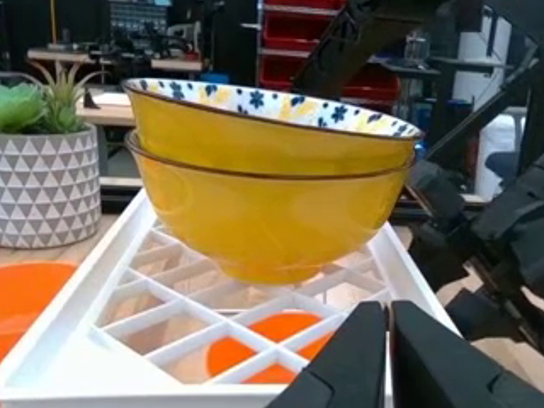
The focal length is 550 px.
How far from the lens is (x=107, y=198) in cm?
80.2

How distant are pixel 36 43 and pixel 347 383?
558.7 centimetres

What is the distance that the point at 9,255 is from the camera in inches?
24.78

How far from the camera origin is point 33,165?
0.62 metres

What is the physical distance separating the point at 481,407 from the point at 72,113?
0.66m

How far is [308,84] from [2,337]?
396mm

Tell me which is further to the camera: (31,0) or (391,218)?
(31,0)

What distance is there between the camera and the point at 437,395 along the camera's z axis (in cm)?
7.1

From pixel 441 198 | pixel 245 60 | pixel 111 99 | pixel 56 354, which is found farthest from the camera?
pixel 245 60

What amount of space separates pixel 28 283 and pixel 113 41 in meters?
4.92

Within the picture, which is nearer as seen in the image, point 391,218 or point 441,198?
point 441,198

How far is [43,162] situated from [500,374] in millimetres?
619

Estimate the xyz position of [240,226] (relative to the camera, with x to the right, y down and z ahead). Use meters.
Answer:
(-0.012, 0.009, 0.224)

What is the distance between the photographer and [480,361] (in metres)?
0.07

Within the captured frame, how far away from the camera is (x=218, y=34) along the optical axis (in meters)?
4.90

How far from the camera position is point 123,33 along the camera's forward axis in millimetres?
5037

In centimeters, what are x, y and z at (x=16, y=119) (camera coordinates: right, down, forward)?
(-27.1, -8.9, 63.0)

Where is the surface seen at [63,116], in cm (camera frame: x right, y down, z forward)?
(-23.0, -9.7, 65.3)

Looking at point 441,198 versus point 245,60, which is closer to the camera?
point 441,198

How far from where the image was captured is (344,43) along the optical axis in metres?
0.56

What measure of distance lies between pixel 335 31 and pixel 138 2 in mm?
4845

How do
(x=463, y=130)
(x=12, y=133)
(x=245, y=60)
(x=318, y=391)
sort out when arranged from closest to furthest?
(x=318, y=391) → (x=12, y=133) → (x=463, y=130) → (x=245, y=60)

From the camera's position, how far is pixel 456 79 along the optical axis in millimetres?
3564
